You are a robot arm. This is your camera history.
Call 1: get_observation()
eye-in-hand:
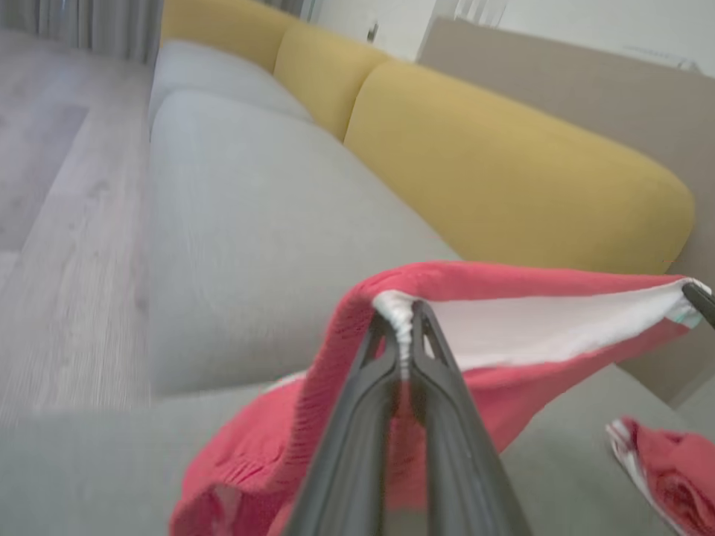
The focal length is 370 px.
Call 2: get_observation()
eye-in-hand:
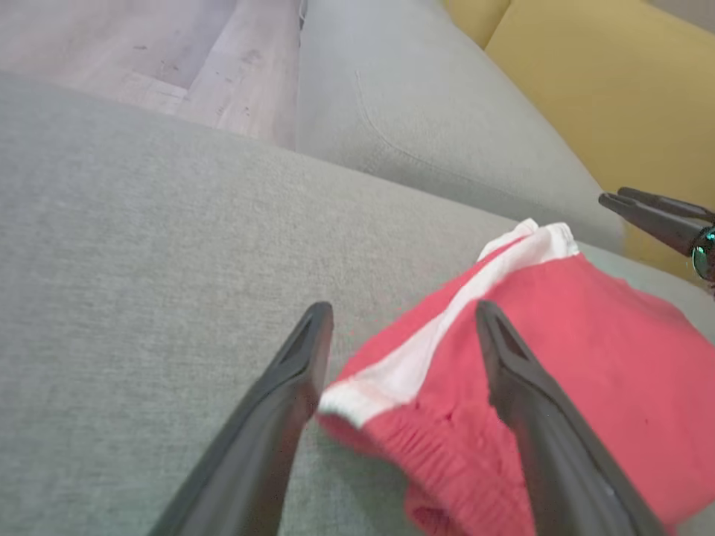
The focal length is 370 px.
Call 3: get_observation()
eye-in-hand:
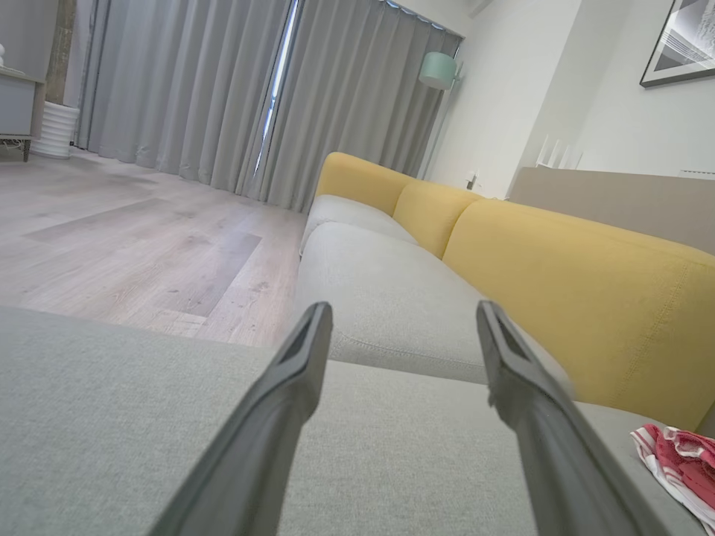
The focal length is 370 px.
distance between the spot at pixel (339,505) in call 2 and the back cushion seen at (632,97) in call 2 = 0.95 meters
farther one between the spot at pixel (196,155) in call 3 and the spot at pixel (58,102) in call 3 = the spot at pixel (196,155) in call 3
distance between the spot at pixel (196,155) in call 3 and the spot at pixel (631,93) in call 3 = 3.30 meters
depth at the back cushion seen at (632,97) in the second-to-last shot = 0.72 meters
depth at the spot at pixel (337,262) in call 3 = 0.98 meters
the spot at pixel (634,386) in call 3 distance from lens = 0.66 meters
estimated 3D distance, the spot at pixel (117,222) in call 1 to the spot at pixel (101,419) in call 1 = 0.98 meters
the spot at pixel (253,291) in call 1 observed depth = 0.46 meters
